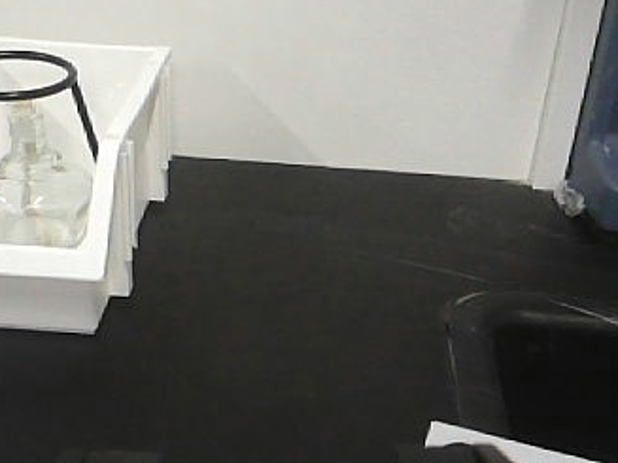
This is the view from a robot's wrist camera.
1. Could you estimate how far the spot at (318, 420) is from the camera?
Approx. 19.6 inches
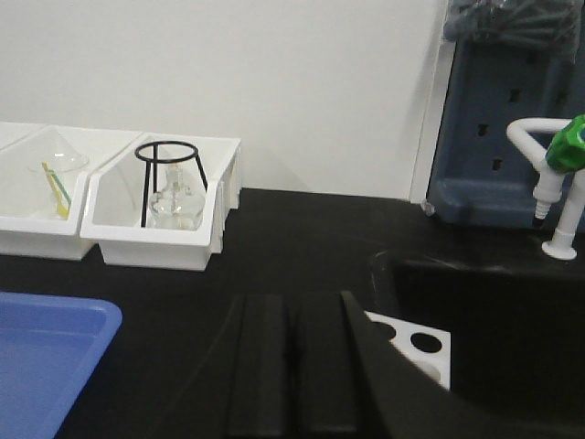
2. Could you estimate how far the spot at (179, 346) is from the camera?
Approx. 18.0 inches
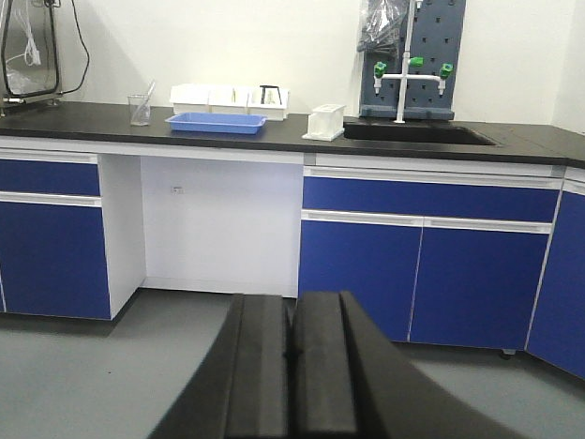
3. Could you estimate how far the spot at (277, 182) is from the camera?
Approx. 72.6 inches
